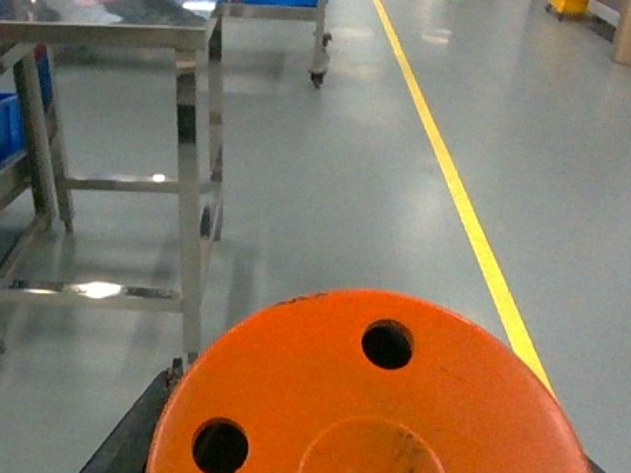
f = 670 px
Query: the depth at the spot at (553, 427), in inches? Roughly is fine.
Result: 3 in
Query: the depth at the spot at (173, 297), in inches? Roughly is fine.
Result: 58 in
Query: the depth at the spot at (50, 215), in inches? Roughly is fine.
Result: 79 in
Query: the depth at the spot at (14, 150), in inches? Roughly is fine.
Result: 77 in
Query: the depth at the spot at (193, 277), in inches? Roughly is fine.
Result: 56 in
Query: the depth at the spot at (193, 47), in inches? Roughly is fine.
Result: 46 in
